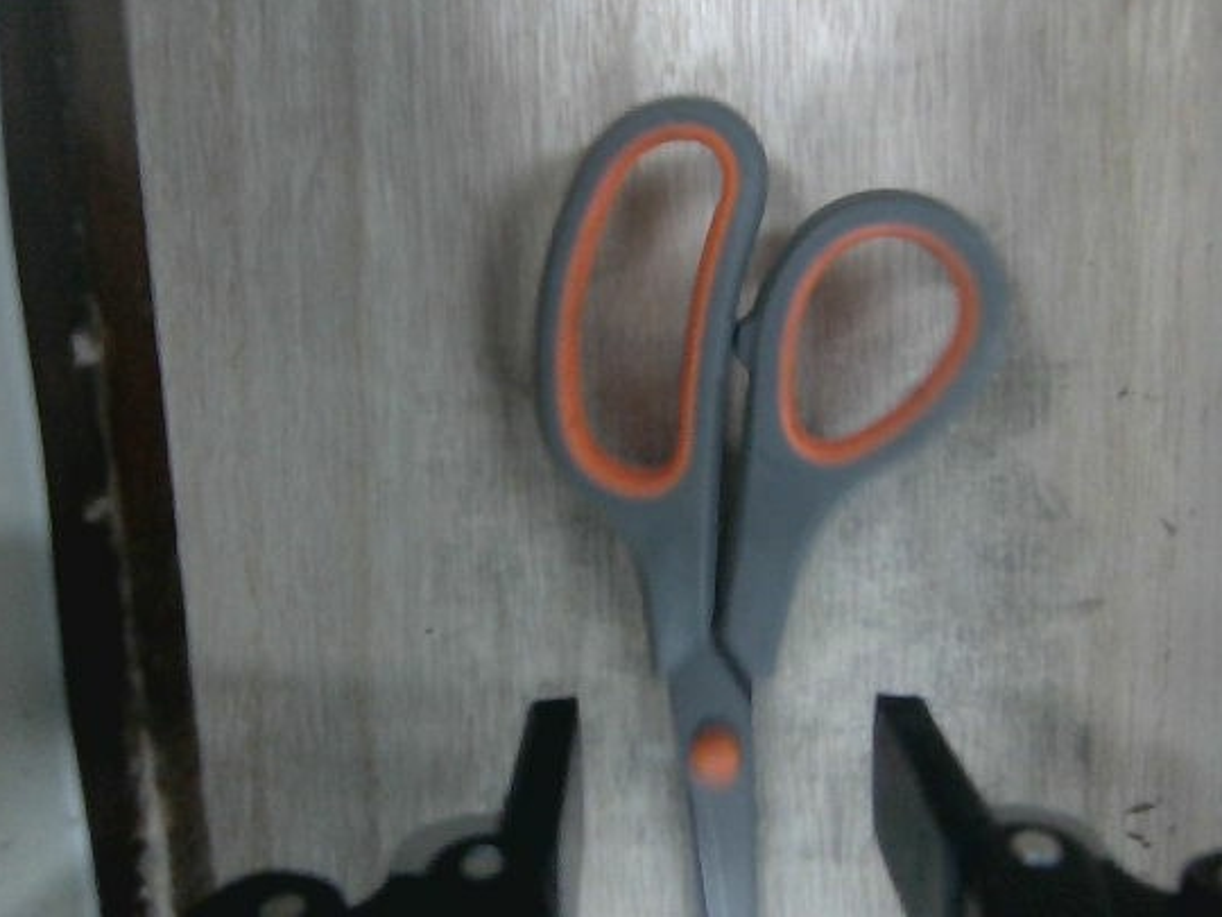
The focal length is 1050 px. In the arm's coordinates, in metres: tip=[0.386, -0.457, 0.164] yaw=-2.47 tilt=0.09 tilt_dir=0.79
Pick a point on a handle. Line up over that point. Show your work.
Handle: pixel (659, 508)
Where the gripper would land: (730, 665)
Gap right in the picture ≈ -0.012 m
Gap up in the picture ≈ 0.031 m
Picture right, in the arm's axes = (cos(yaw), sin(yaw)) = (cos(-2.47), sin(-2.47)) = (-0.783, -0.622)
Picture up, in the arm's axes = (-sin(yaw), cos(yaw)) = (0.622, -0.783)
Move = gap right × picture right + gap up × picture up = -0.012 × (-0.783, -0.622) + 0.031 × (0.622, -0.783) = (0.029, -0.017) m
New position = tip + move = (0.386, -0.457) + (0.029, -0.017) = (0.415, -0.474) m
Length of the move = √(0.029² + (-0.017)²) = 0.034 m
Lined up before the move (within 0.02 m)? 0.034 ≥ 0.02, so no
